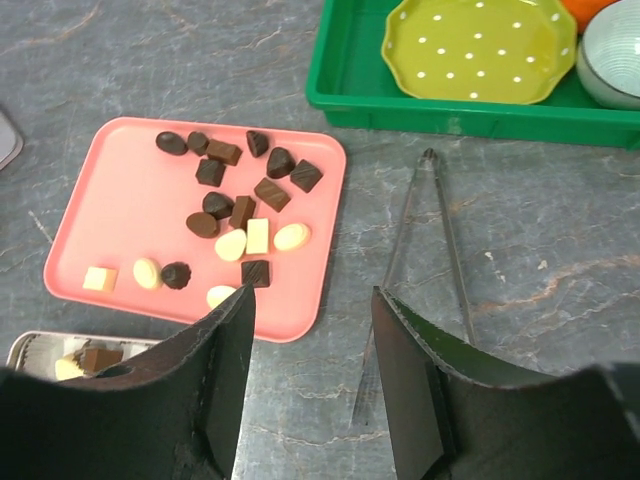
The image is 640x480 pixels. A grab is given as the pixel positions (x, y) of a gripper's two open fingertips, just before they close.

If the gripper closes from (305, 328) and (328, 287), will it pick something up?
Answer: No

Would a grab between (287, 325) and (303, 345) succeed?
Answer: Yes

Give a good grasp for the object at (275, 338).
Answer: [[300, 302], [329, 324]]

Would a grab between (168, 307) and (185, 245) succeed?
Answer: Yes

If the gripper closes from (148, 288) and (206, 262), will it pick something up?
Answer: No

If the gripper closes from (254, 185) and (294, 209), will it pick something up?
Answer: Yes

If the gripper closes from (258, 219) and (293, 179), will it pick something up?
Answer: No

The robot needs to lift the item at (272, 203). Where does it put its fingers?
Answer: [[249, 184], [299, 211]]

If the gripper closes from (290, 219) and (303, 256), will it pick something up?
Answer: Yes

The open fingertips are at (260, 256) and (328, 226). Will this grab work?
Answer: No

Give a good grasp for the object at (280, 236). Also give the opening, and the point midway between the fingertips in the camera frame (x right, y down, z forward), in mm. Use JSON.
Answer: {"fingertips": [[282, 214], [304, 266]], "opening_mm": 61, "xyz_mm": [-25, -1, 397]}

